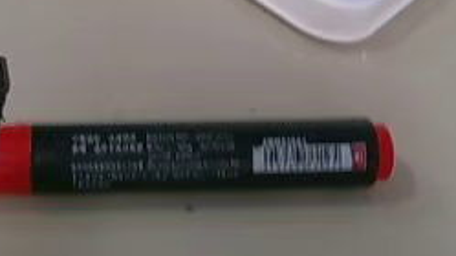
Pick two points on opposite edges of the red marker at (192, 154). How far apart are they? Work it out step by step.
Actual span ≈ 1.7 cm
Edge pixels: (192, 126), (193, 191)
Apparent span = √((193 − 192)² + (191 − 126)²) = 65 px
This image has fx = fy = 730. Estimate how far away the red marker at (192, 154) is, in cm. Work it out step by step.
Depth = focal length × actual span / apparent span = 730 × 1.7 / 65 = 19.1 cm
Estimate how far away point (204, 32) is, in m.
0.244
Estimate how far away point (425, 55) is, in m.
0.245
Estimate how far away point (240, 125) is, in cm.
19.4
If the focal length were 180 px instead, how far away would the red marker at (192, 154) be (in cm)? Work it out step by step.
Depth = focal length × actual span / apparent span = 180 × 1.7 / 65 = 4.7 cm
